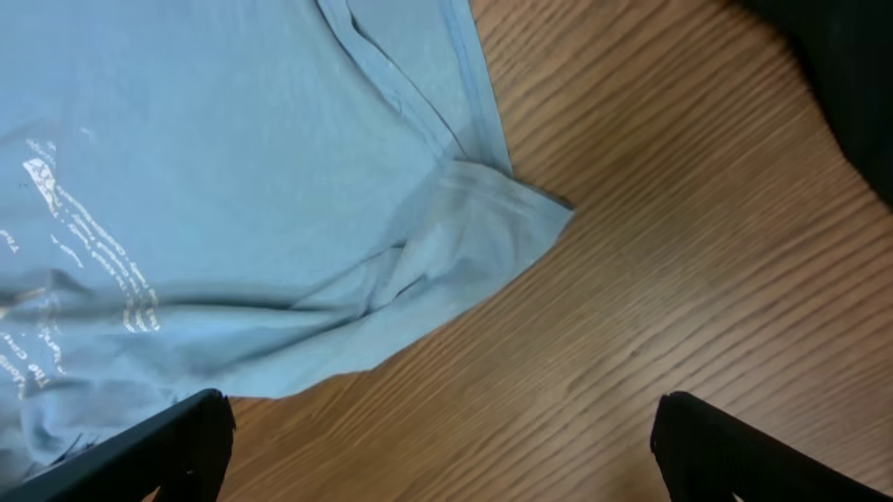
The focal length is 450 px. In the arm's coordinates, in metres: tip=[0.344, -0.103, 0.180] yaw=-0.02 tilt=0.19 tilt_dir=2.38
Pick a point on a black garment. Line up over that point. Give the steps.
Black garment: pixel (839, 29)
Where the gripper would land: (488, 217)
Error right in the image ≈ 0.153 m
Error up in the image ≈ 0.097 m
Image right, in the arm's axes = (cos(yaw), sin(yaw)) = (cos(-0.02), sin(-0.02)) = (1.000, -0.020)
Image up, in the arm's axes = (-sin(yaw), cos(yaw)) = (0.020, 1.000)
Move = error right × image right + error up × image up = 0.153 × (1.000, -0.020) + 0.097 × (0.020, 1.000) = (0.155, 0.094) m
Goal = tip + move = (0.344, -0.103) + (0.155, 0.094) = (0.499, -0.009) m
Length of the move = √(0.155² + 0.094²) = 0.181 m
Lined up before moving (within 0.02 m)? 0.181 ≥ 0.02, so no
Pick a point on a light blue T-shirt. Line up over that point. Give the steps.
Light blue T-shirt: pixel (268, 211)
Where the gripper would land: (488, 217)
Error right in the image ≈ -0.144 m
Error up in the image ≈ -0.003 m
Image right, in the arm's axes = (cos(yaw), sin(yaw)) = (cos(-0.02), sin(-0.02)) = (1.000, -0.020)
Image up, in the arm's axes = (-sin(yaw), cos(yaw)) = (0.020, 1.000)
Move = error right × image right + error up × image up = -0.144 × (1.000, -0.020) + (-0.003) × (0.020, 1.000) = (-0.144, 0.000) m
Goal = tip + move = (0.344, -0.103) + (-0.144, 0.000) = (0.200, -0.103) m
Length of the move = √((-0.144)² + 0.000²) = 0.144 m
Lined up before moving (within 0.02 m)? 0.144 ≥ 0.02, so no
